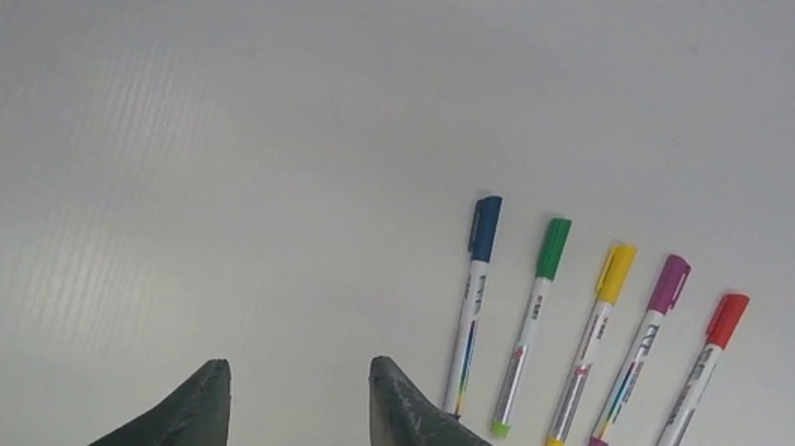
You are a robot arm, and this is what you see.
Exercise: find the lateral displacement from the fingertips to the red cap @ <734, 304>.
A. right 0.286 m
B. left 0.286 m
A
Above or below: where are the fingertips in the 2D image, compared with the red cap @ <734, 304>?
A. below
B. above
A
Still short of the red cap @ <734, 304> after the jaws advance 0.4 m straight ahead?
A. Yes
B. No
B
